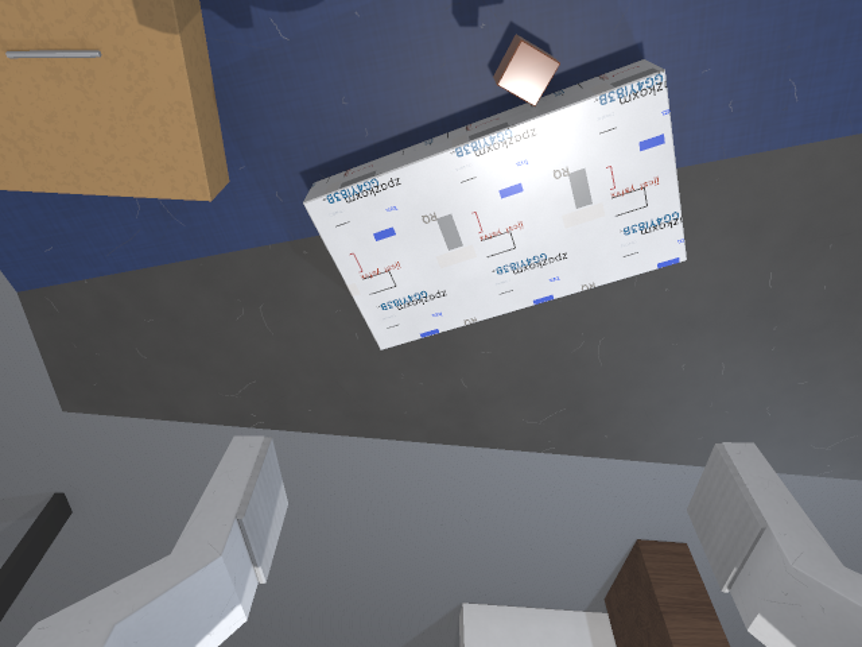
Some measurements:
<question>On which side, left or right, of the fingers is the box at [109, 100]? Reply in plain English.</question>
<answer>Should be left.</answer>
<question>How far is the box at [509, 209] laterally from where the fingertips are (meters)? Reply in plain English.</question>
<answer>My estimate is 0.029 metres to the right.</answer>
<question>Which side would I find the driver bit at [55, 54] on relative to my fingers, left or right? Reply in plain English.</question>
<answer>Left.</answer>
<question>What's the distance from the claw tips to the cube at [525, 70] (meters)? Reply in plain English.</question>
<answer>The fingertips are 0.236 metres from the cube at [525, 70].</answer>
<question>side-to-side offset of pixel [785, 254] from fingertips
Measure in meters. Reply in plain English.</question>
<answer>0.224 metres to the right or so.</answer>
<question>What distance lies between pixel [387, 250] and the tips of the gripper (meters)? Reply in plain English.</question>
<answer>About 0.231 metres from pixel [387, 250].</answer>
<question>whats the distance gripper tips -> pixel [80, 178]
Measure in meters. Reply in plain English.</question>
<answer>Pixel [80, 178] is 0.307 metres away.</answer>
